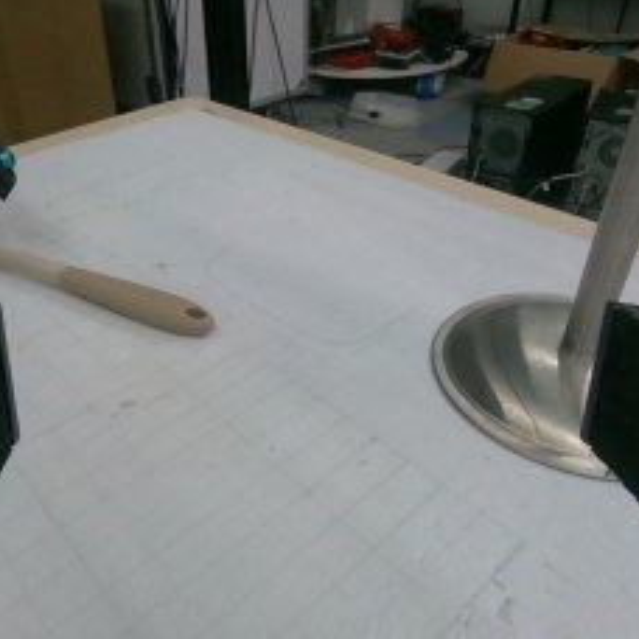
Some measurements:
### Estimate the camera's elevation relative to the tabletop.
The camera is at 9.0 inches.

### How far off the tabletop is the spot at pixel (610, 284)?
It's 2.5 inches up.

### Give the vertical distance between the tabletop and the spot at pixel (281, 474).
It's 0.0 inches up.

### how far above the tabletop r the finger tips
The drop is 6.3 inches.

